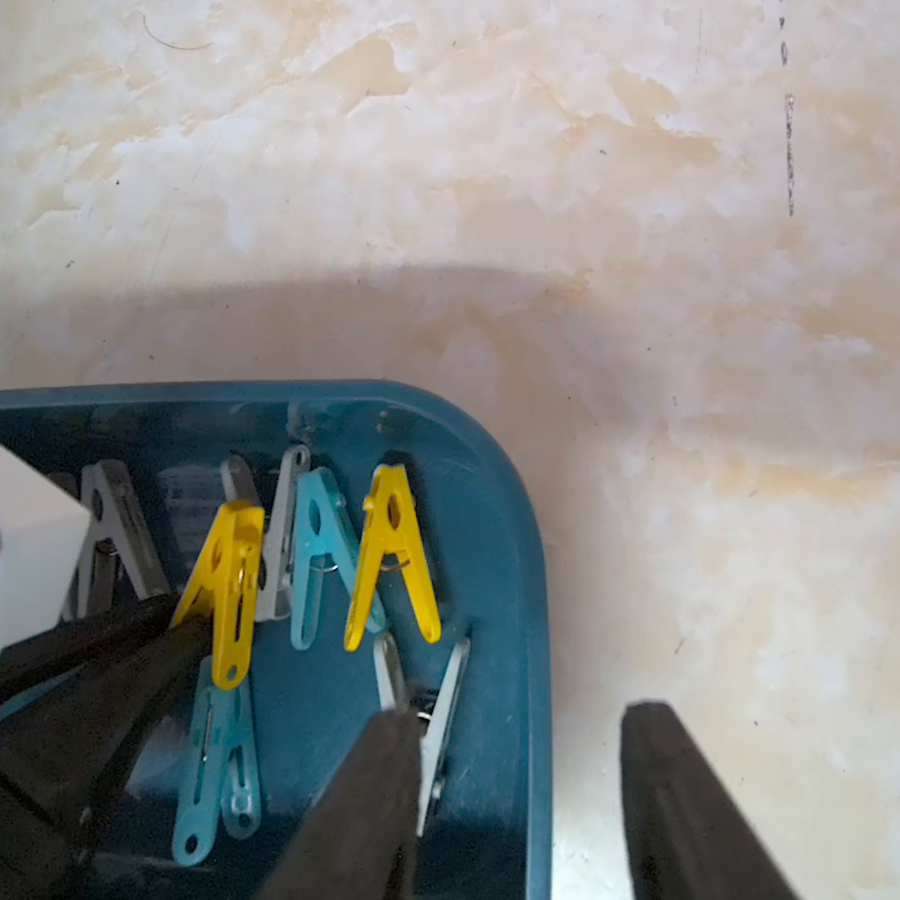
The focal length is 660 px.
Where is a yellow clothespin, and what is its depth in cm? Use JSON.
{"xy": [228, 579], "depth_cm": 22.7}
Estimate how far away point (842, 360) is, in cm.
22.2
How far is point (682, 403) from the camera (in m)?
0.23
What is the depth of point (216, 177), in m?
0.28
